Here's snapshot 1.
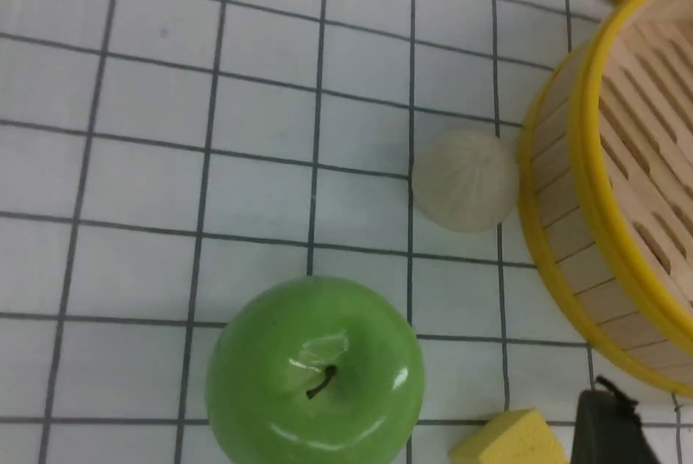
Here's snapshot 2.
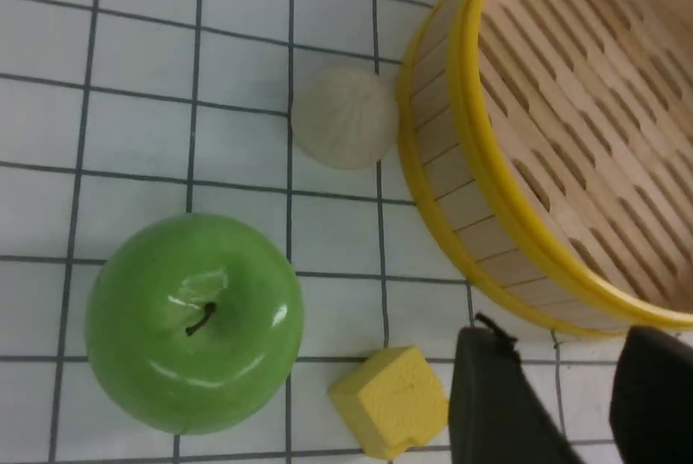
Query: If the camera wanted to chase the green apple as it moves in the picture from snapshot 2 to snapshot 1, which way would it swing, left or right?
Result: right
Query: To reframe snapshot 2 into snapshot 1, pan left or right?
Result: left
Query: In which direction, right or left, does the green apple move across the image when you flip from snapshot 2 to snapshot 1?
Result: right
